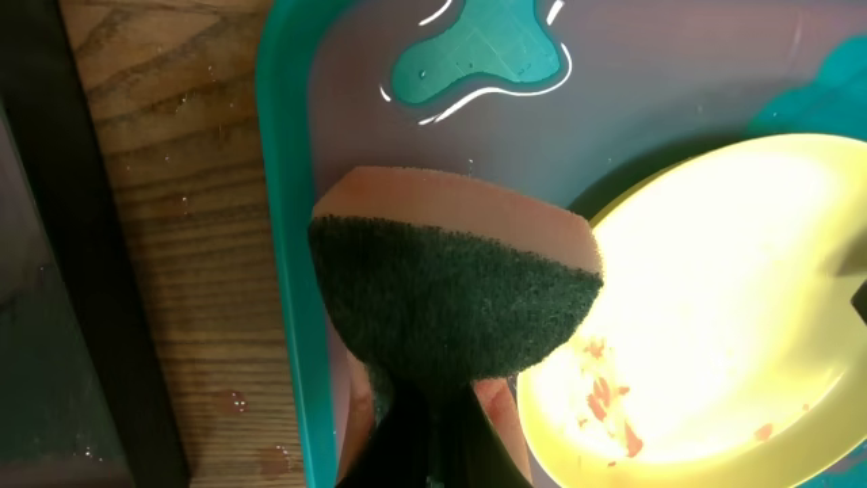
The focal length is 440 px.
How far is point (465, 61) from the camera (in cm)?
15.3
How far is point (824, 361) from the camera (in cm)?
21.1
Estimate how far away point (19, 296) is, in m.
0.168
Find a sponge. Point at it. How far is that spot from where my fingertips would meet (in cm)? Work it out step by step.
Where the fingertips would meet: at (431, 401), depth ≈ 9.5 cm
Sponge: at (458, 265), depth ≈ 7.9 cm
Forward = object depth - fingertip depth = 7.9 - 9.5 = -1.6 cm
Right of the fingertips ≈ 0.5 cm
Down from the fingertips ≈ -3.0 cm
Distance = √(forward² + right² + down²) = √((-1.6)² + 0.5² + (-3.0)²) = 3.4 cm
